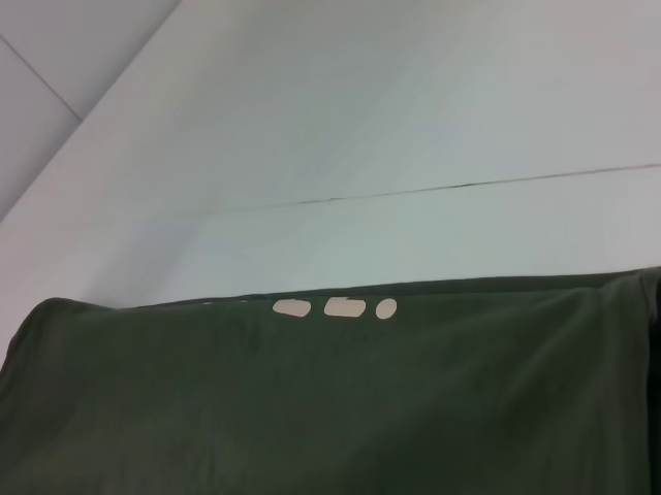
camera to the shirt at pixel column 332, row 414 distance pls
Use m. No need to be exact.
0.32
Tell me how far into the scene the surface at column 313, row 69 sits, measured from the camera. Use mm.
674
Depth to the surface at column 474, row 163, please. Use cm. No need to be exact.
44
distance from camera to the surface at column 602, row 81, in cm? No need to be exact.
43
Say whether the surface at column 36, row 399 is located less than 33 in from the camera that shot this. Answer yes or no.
yes
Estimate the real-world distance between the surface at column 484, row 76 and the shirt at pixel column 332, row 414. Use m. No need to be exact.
0.31
